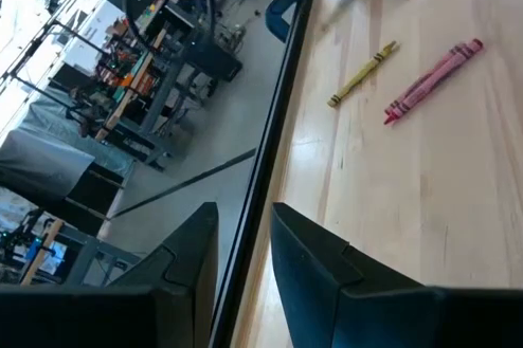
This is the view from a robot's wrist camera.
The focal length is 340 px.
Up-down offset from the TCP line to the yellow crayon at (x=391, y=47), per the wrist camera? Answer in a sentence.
The up/down move of the end effector in its own frame that lines it up with the yellow crayon at (x=391, y=47) is 46 millimetres up.
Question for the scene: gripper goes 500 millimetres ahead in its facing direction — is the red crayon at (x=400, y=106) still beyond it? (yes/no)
no
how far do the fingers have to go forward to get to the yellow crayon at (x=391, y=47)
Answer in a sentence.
To be level with the yellow crayon at (x=391, y=47), the gripper must still advance 278 millimetres.
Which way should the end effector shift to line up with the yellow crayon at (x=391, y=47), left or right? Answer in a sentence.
To line up with the yellow crayon at (x=391, y=47), the gripper must shift right.
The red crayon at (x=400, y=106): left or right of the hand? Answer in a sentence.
In this image, the red crayon at (x=400, y=106) sits on the gripper's right.
